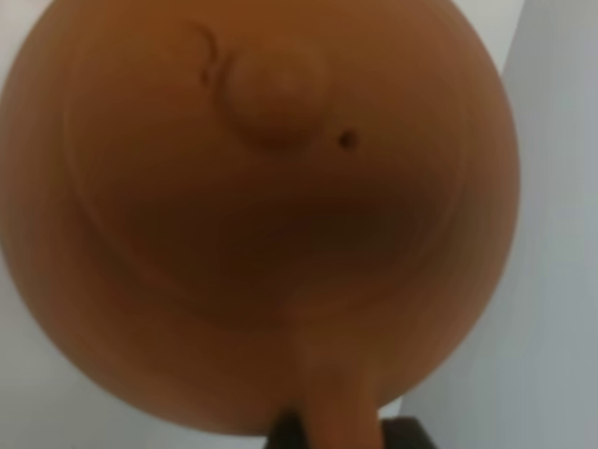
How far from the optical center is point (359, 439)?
102 millimetres

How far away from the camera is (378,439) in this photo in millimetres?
104

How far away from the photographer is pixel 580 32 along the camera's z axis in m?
0.39

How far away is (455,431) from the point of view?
0.41 m

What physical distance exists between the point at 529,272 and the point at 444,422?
9.3 centimetres

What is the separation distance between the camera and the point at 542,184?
15.56 inches

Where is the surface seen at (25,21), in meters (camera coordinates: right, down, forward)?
(-0.064, -0.047, 0.188)

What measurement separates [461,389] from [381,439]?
32.0 centimetres

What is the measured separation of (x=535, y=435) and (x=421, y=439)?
0.995 ft

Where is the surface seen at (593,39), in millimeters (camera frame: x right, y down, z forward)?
(144, -91, 389)

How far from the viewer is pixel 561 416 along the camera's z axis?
377mm

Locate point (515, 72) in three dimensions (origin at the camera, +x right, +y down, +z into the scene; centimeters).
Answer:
(11.2, -7.9, 41.2)

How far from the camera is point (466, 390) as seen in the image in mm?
408

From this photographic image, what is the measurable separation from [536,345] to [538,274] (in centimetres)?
3.5

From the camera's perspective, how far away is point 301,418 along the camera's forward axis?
11.1 cm

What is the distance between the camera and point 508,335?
15.66 inches
